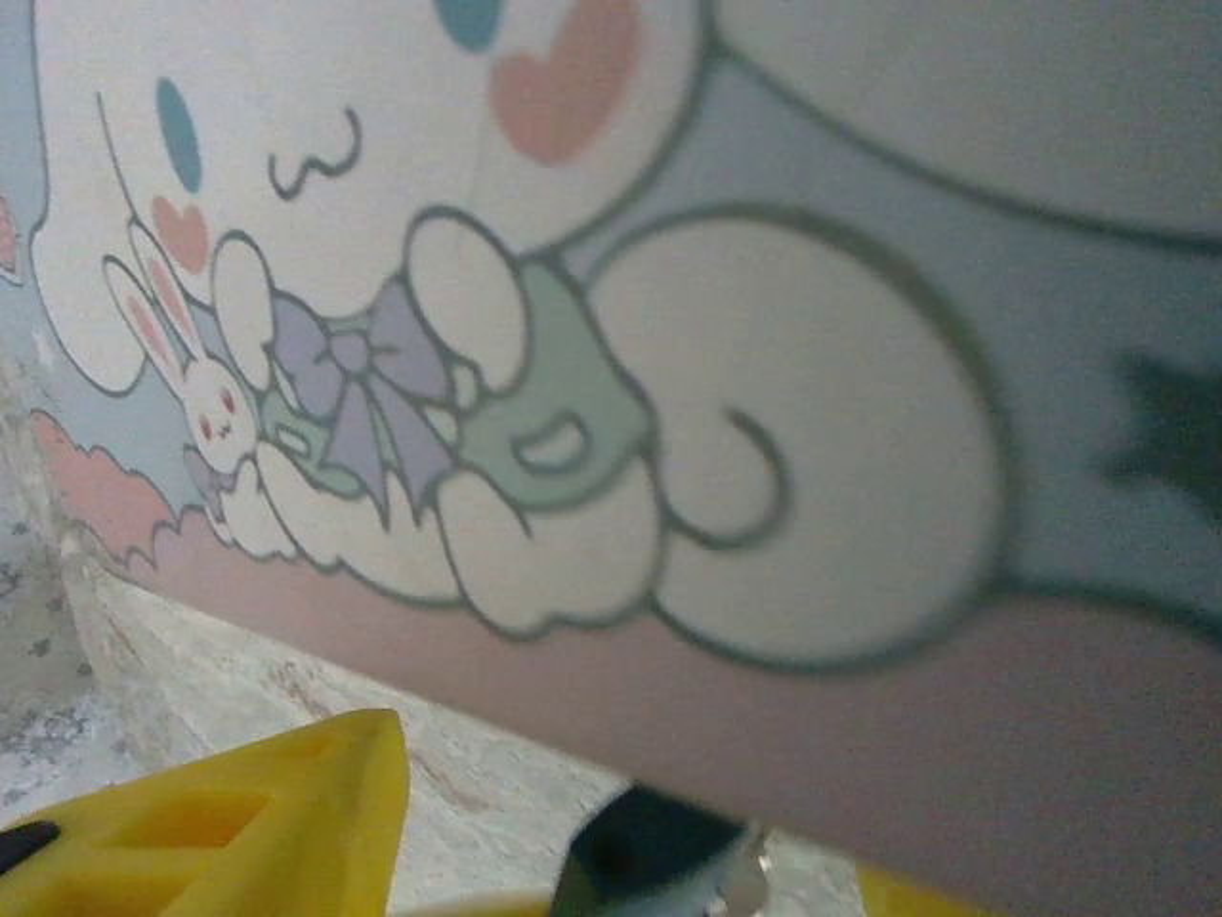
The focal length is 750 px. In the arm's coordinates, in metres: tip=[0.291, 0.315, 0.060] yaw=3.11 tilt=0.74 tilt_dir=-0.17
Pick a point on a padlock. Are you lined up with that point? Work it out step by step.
Padlock: pixel (646, 853)
Going straight down, the gripper lands at: (797, 601)
Error right in the image ≈ 0.013 m (as if seen from straight overhead; perspective puts the point's pixel left of the landing spot)
Error up in the image ≈ 0.000 m
Image right, in the arm's axes = (cos(yaw), sin(yaw)) = (cos(3.11), sin(3.11)) = (-1.000, 0.032)
Image up, in the arm's axes = (-sin(yaw), cos(yaw)) = (-0.032, -1.000)
Move = error right * image right + error up * image up = 0.013 * (-1.000, 0.032) + 0.000 * (-0.032, -1.000) = (-0.013, 0.000) m
Goal = tip + move = (0.291, 0.315) + (-0.013, 0.000) = (0.278, 0.315) m
Length of the move = sqrt((-0.013)^2 + 0.000^2) = 0.013 m
Lined up (within 0.02 m)? 0.013 < 0.02, so yes
